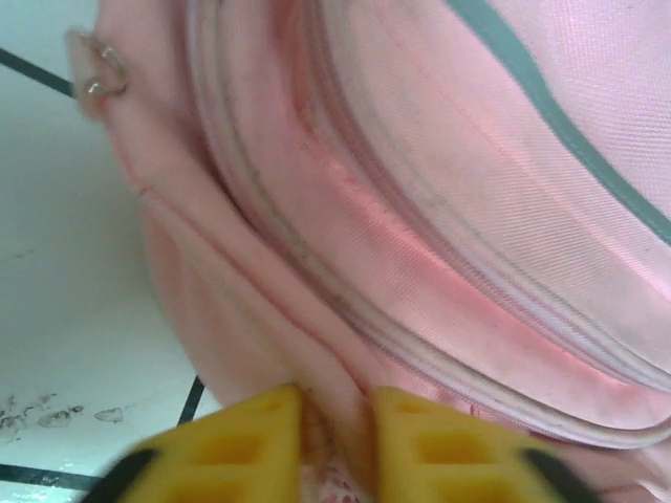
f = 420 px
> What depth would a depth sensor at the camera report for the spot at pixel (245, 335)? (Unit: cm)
The estimated depth of the spot at pixel (245, 335) from the camera is 10.8 centimeters.
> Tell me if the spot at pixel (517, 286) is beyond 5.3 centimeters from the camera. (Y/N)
Y.
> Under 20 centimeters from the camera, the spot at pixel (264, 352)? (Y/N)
Y.
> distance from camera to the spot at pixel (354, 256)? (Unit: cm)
The spot at pixel (354, 256) appears at a camera distance of 11.7 centimeters.
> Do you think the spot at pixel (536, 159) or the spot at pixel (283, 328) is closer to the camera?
Of the spot at pixel (536, 159) and the spot at pixel (283, 328), the camera is closer to the spot at pixel (283, 328).
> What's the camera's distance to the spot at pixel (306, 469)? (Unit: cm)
The estimated depth of the spot at pixel (306, 469) from the camera is 8.8 centimeters.
